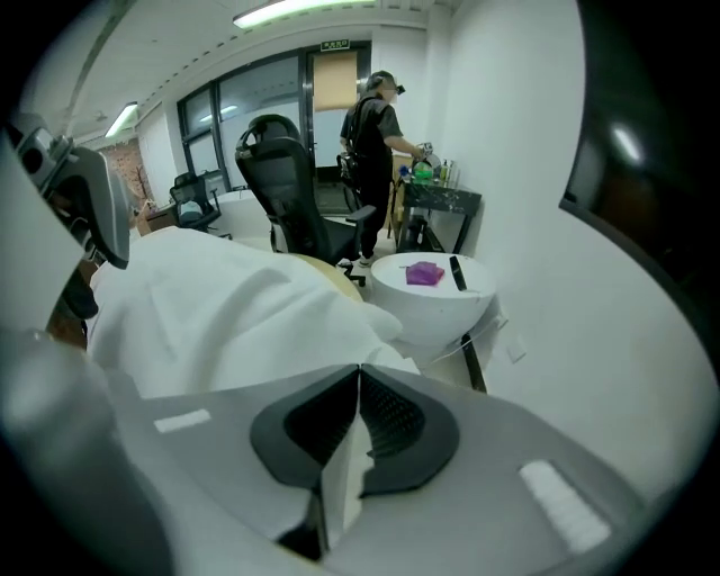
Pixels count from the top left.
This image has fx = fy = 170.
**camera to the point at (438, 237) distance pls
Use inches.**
It's about 59.0 in away.

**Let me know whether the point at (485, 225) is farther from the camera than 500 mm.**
Yes

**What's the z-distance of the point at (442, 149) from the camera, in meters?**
Maybe 1.372 m.

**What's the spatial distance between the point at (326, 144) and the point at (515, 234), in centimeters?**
About 253.7 cm, straight-line.

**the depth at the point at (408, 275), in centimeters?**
It's roughly 83.3 cm from the lens.

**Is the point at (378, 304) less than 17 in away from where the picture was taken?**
No

